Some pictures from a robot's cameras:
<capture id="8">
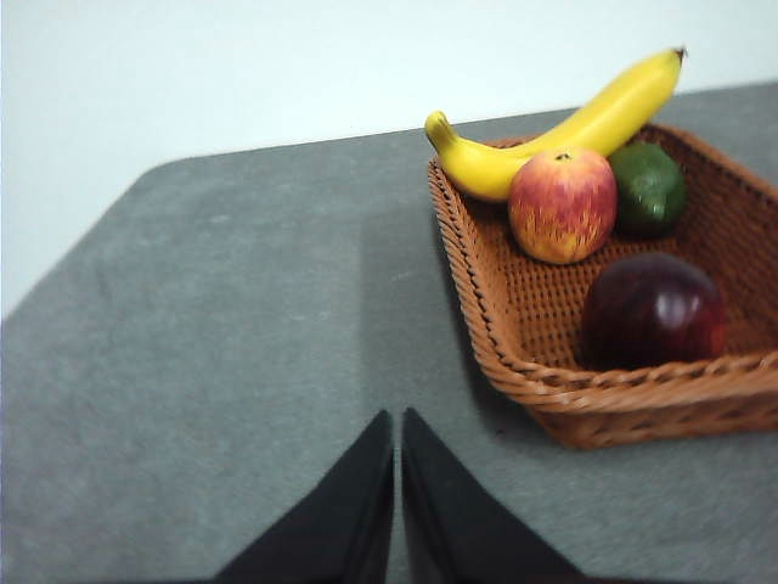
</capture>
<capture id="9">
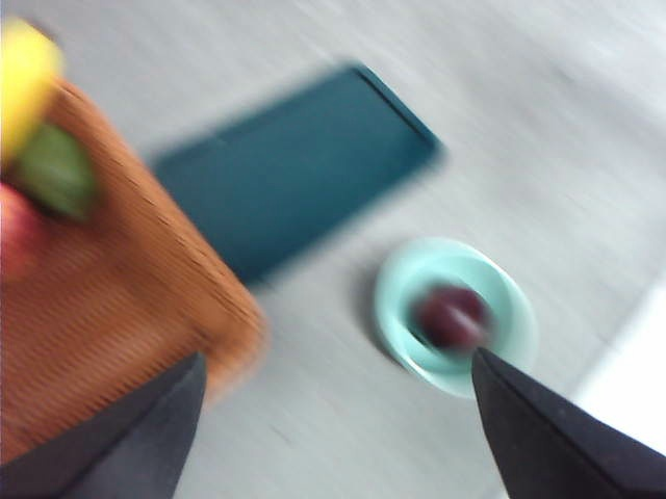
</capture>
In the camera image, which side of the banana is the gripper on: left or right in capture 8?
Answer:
left
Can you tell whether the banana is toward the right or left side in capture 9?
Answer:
left
